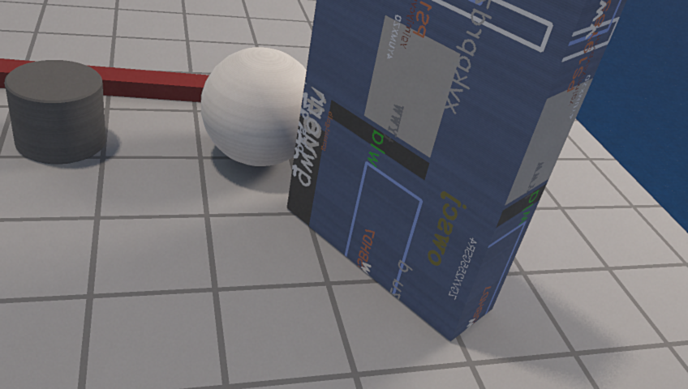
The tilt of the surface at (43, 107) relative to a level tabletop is 90 deg.
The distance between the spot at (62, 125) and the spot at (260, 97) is 8.8 cm.
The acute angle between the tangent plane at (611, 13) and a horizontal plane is 90 deg.
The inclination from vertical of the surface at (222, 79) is 40 deg.
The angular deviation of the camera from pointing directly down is 54 deg.
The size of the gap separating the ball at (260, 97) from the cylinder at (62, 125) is 4.5 cm.
